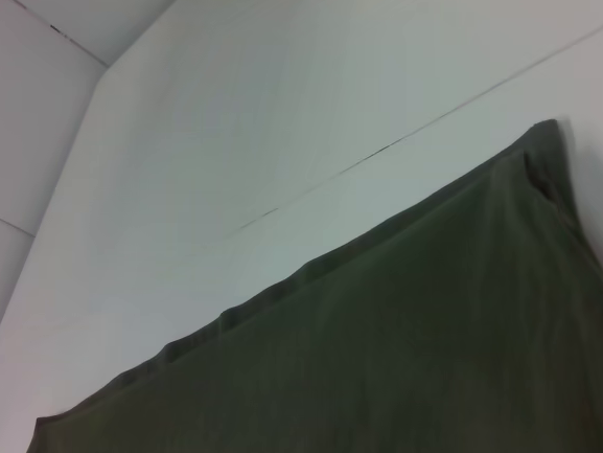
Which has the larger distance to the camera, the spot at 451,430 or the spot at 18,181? spot at 18,181
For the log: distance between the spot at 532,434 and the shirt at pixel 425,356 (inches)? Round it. 2
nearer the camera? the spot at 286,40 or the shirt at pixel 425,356 shirt at pixel 425,356
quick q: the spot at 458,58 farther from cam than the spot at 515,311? yep
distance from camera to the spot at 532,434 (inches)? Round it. 10
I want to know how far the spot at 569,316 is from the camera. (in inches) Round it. 10
